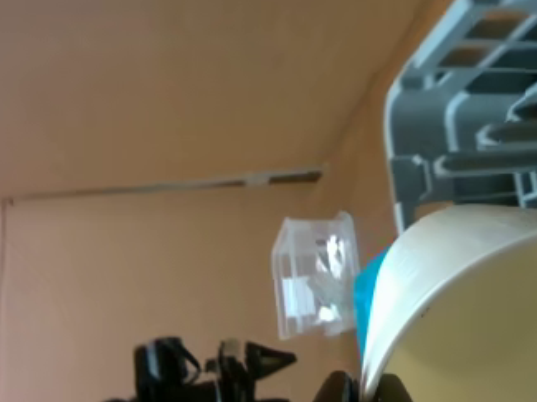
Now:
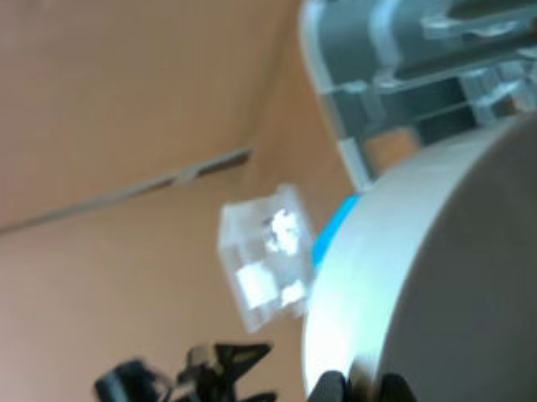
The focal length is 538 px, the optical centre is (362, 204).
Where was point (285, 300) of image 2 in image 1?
[320, 318]
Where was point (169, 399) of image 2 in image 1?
[196, 380]
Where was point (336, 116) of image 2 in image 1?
[393, 181]
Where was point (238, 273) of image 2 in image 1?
[284, 281]
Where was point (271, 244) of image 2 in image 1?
[321, 263]
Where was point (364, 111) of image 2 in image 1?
[423, 181]
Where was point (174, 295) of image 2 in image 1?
[221, 286]
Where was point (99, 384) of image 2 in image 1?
[138, 350]
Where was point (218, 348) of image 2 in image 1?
[249, 346]
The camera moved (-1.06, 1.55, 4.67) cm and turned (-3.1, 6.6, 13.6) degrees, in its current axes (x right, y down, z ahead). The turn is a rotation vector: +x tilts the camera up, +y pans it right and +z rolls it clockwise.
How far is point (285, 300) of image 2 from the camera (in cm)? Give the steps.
Same point in image 1: (320, 318)
Lens distortion: small
Without the rotation = (320, 318) rotated by (3.1, -6.6, -13.6) degrees = (283, 303)
Disparity in y = 303 - 300 = 3 px, too small to triangulate
Estimated depth ≈ 90.6 cm
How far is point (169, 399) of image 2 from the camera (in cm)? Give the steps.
Same point in image 1: (196, 380)
Lens distortion: small
Without the rotation = (196, 380) rotated by (3.1, -6.6, -13.6) degrees = (174, 397)
Disparity in x = 174 - 169 = 5 px, too small to triangulate
Estimated depth ≈ 70.0 cm
